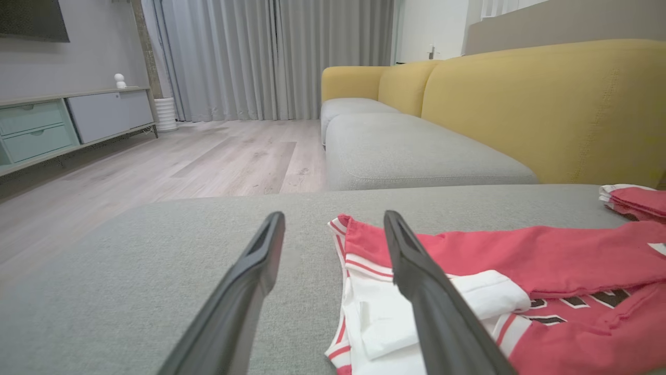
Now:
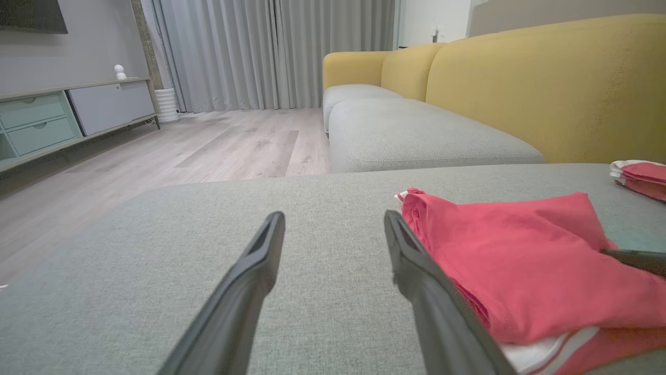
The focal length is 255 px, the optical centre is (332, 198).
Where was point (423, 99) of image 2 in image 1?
[419, 114]
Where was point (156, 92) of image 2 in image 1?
[155, 102]
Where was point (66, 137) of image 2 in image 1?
[63, 145]
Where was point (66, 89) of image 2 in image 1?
[66, 97]
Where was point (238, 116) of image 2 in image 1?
[236, 127]
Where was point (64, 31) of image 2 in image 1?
[66, 40]
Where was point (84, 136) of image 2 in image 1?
[81, 144]
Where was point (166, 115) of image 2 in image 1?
[164, 124]
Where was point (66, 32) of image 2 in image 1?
[68, 41]
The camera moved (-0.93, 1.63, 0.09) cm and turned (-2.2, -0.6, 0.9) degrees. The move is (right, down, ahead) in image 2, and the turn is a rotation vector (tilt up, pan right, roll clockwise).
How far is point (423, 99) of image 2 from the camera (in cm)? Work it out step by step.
Match in image 1: (419, 114)
Lens distortion: small
Without the rotation = (419, 114) rotated by (2.2, 0.6, -0.9) degrees = (422, 101)
Shift in y = 101 − 99 = 2 px, too small to triangulate
Estimated depth ≈ 161.7 cm
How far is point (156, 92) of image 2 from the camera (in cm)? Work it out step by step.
Match in image 1: (155, 102)
Lens distortion: small
Without the rotation = (155, 102) rotated by (2.2, 0.6, -0.9) degrees = (155, 94)
Shift in y = 94 − 92 = 2 px, too small to triangulate
Estimated depth ≈ 260.8 cm
